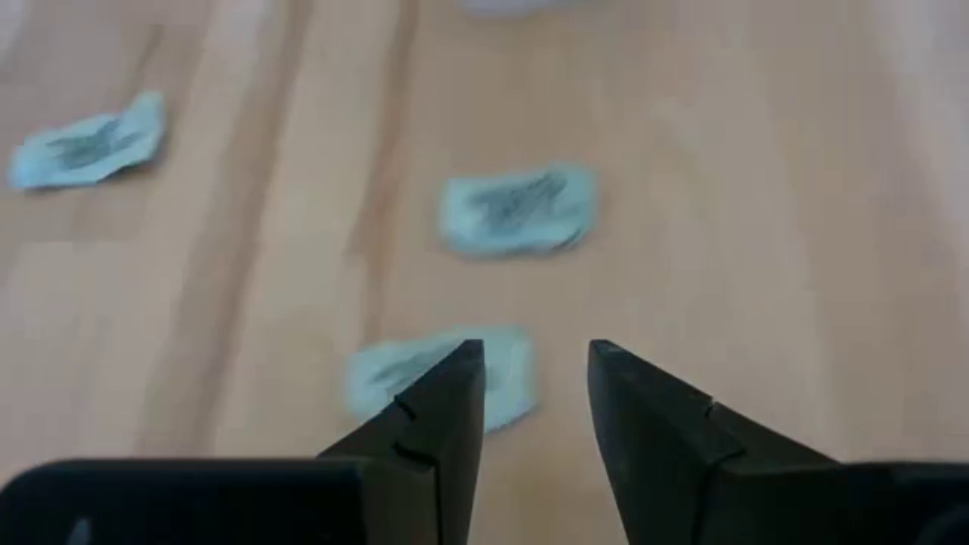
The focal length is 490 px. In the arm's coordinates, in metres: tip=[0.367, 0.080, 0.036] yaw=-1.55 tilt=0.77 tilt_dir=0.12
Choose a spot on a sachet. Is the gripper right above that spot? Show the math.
Sachet: pixel (507, 376)
Where the gripper would land: (535, 391)
Gap right in the image ≈ -0.008 m
Gap up in the image ≈ 0.005 m
Image right, in the arm's axes = (cos(yaw), sin(yaw)) = (cos(-1.55), sin(-1.55)) = (0.021, -1.000)
Image up, in the arm's axes = (-sin(yaw), cos(yaw)) = (1.000, 0.021)
Move = gap right × image right + gap up × image up = -0.008 × (0.021, -1.000) + 0.005 × (1.000, 0.021) = (0.005, 0.008) m
New position = tip + move = (0.367, 0.080) + (0.005, 0.008) = (0.372, 0.088) m
Distance to move = √(0.005² + 0.008²) = 0.009 m
Lined up (within 0.02 m)? 0.009 < 0.02, so yes
